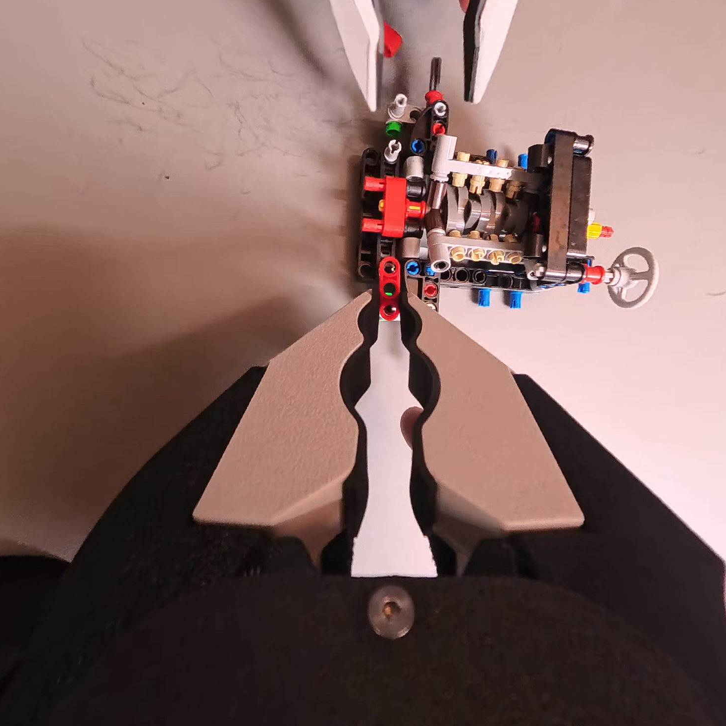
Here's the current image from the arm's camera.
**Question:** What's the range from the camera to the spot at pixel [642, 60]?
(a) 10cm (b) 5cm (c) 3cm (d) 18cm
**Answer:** d

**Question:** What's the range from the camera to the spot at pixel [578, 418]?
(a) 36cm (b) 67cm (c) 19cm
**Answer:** c

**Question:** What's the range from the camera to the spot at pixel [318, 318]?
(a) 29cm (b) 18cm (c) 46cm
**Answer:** b

